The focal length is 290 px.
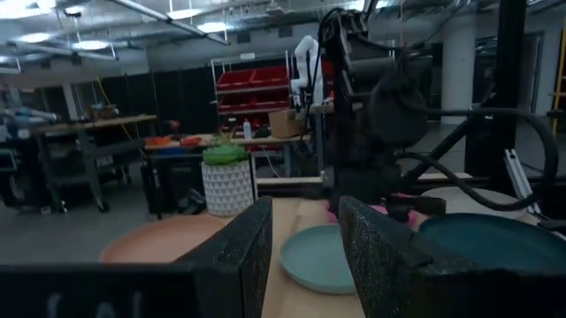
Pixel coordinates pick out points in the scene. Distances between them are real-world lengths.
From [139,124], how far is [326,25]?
397.0 cm

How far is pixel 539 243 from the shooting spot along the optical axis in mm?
418

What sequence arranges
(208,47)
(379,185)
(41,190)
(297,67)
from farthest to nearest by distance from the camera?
(208,47), (41,190), (297,67), (379,185)

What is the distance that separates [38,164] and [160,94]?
70.38 inches

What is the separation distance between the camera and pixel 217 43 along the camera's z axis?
15.886 ft

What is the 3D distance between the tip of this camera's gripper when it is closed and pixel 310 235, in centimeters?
44.5

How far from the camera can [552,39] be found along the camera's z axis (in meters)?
4.086

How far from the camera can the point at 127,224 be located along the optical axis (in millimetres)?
2799

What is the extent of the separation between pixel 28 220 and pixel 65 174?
597 mm

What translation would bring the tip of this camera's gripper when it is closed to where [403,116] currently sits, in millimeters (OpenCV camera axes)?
(117, -68, 195)

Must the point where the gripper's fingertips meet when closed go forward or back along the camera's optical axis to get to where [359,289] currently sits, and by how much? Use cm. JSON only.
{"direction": "back", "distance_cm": 2.2}

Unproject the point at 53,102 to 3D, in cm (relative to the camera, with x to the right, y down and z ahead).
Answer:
(-373.8, -94.8, 457.3)

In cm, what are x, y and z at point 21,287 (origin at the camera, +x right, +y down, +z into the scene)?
(-3.2, 1.5, 3.4)

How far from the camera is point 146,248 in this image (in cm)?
46.5

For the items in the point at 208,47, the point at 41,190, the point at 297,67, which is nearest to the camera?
the point at 297,67

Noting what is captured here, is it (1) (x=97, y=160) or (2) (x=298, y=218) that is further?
(1) (x=97, y=160)

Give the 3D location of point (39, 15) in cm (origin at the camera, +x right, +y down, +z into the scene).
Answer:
(-390.5, -232.6, 451.3)

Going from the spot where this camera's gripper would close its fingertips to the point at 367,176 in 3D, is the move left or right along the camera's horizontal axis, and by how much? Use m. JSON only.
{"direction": "right", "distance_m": 0.097}

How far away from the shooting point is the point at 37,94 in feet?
14.908

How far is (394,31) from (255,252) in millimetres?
5369

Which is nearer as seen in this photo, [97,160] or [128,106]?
[97,160]

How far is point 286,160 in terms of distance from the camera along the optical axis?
3.087 m

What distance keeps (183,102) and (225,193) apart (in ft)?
13.104

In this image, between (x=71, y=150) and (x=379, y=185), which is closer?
(x=379, y=185)

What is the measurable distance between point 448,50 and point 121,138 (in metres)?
5.116

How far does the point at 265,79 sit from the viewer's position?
3737mm

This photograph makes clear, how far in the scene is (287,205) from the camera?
714 mm
